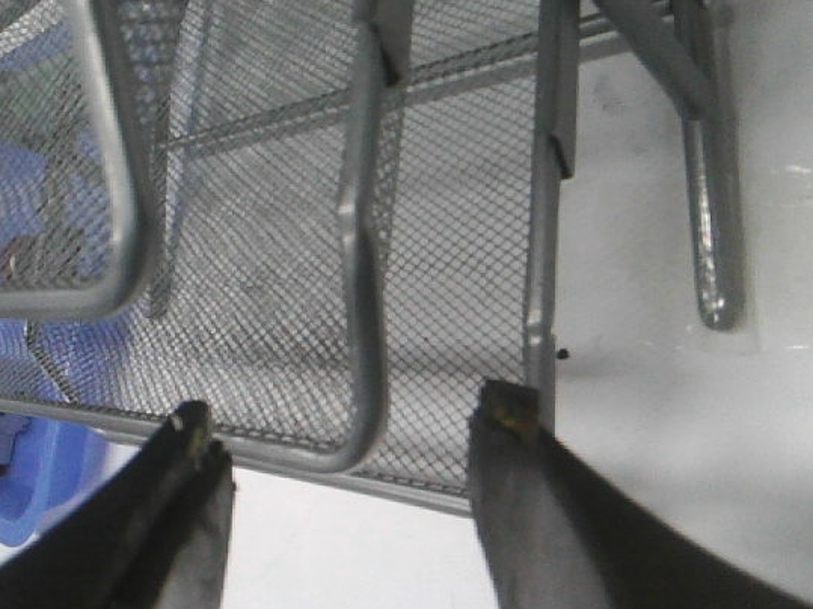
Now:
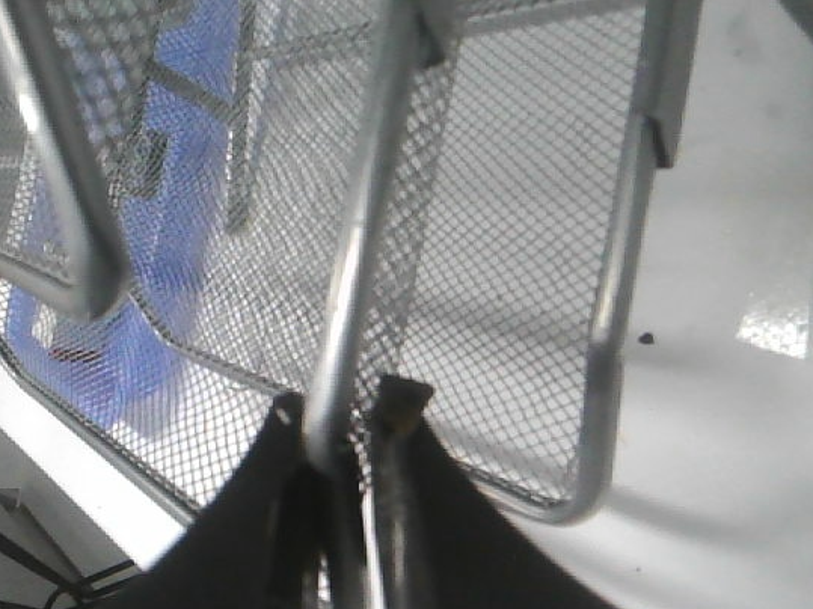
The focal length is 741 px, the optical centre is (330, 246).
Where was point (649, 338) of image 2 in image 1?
[564, 353]
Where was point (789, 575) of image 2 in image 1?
[709, 538]
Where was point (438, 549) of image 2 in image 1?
on the gripper
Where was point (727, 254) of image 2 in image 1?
[620, 269]
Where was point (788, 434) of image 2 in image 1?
[689, 414]
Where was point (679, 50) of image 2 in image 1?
[567, 86]
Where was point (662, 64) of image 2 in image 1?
[556, 95]
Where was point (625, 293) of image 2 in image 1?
[547, 283]
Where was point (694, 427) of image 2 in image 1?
[611, 422]
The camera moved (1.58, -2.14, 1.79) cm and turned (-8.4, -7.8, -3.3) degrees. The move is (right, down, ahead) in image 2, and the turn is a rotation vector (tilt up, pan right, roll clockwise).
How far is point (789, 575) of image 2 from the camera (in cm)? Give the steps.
In image 1: (709, 538)
Lens distortion: small
Corrected for the turn = (709, 538) rotated by (8.4, 7.8, 3.3) degrees = (808, 461)
Disparity in y = 461 - 575 = -114 px
Pixels from centre = 461 - 246 = 215 px
Depth = (focal length · move down - pixels from centre · move ahead) / disparity = (741 · (-2.14) - 215 · 1.79) / (-114) = (-1585.74 - 384.85) / (-114) = -1970.59 / (-114) = 17.3 cm
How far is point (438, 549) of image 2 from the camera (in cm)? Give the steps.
In image 1: it moves with the camera, so can't triangulate
Estimated depth ≈ 7.2 cm
